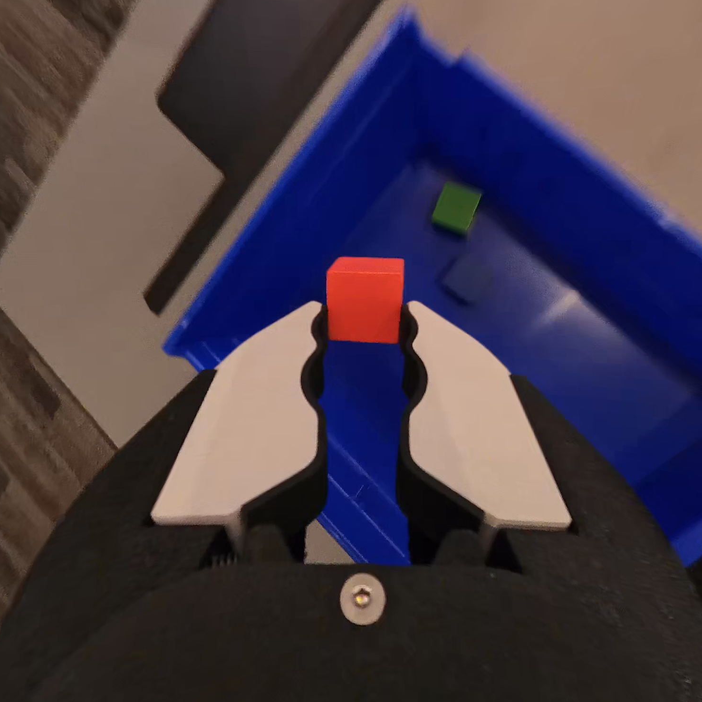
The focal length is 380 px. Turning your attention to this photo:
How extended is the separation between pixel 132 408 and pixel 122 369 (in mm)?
39

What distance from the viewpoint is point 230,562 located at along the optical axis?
68mm

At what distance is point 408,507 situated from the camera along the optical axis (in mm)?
77

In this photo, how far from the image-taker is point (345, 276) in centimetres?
12.3

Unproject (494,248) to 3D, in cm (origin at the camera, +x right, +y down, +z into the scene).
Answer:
(9.9, -7.2, 25.5)

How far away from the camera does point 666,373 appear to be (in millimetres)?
235

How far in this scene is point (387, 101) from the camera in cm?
19.3

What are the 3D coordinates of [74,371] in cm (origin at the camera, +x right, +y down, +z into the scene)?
(-27.3, 1.8, 39.4)

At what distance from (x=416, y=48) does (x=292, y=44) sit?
0.507 feet

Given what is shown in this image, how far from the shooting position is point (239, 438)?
78mm

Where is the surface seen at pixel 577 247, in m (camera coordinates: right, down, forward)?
(0.134, -0.062, 0.217)

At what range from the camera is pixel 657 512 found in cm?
22.7

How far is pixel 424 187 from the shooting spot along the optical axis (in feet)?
0.863

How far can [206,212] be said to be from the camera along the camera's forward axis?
322 millimetres

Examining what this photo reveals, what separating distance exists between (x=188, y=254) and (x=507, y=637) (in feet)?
1.143

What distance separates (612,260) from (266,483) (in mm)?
215

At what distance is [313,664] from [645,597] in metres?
0.046
